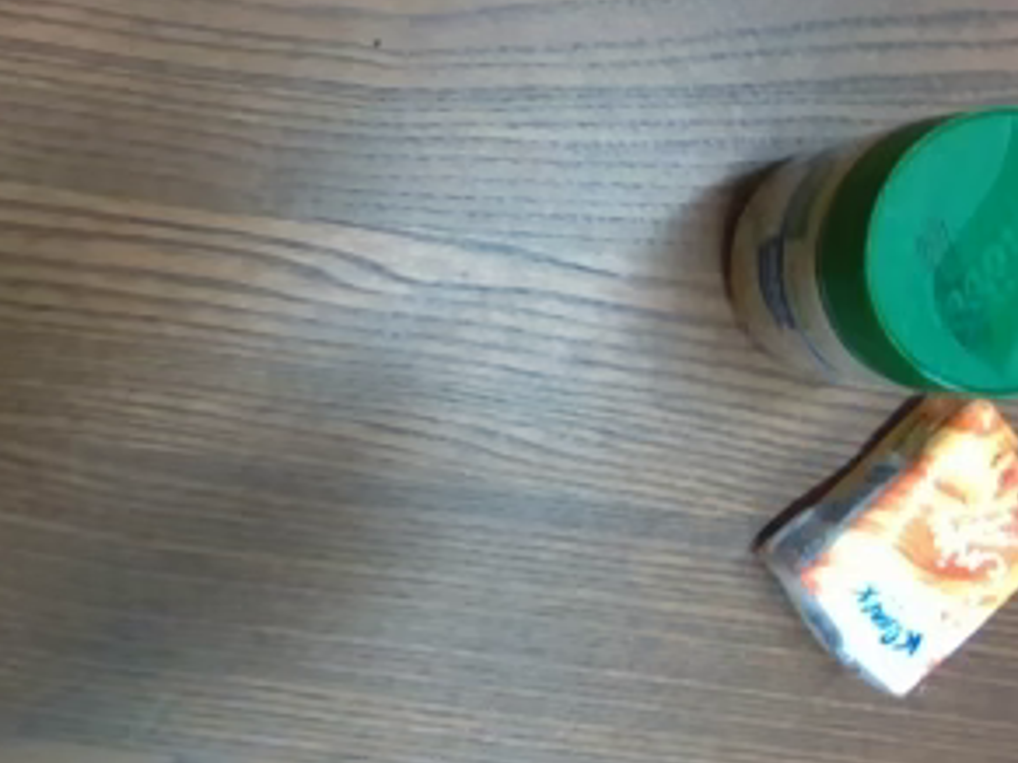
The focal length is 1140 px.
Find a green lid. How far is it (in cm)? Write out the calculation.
Location: (977, 236)
Endpoints: (979, 113), (979, 393)
Apparent size = 393 − 113 = 280 px
True size ≈ 5.9 cm
Distance from the camera = focal length × true size / apparent size = 1140 × 5.9 / 280 = 24.0 cm
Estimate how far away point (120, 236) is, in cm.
32.7
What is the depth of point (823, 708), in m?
0.349
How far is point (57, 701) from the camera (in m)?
0.337
